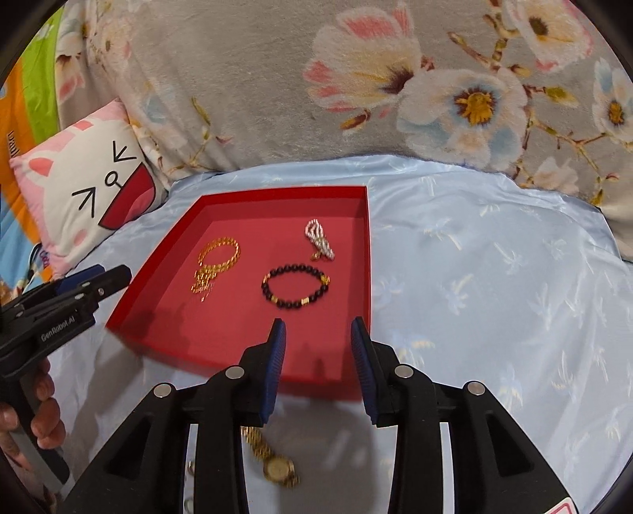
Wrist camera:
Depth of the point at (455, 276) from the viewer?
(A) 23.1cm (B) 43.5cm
A
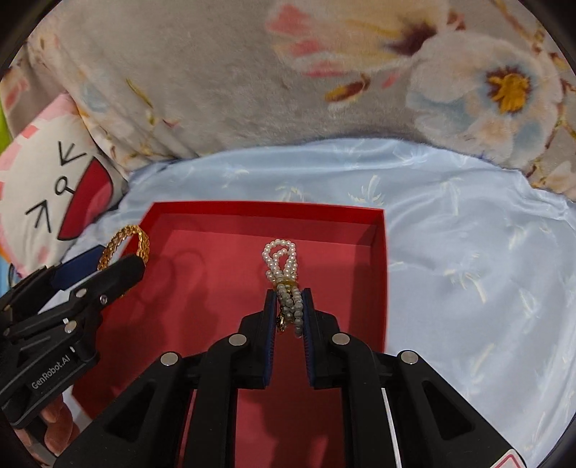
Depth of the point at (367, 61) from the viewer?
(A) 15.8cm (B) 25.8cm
A
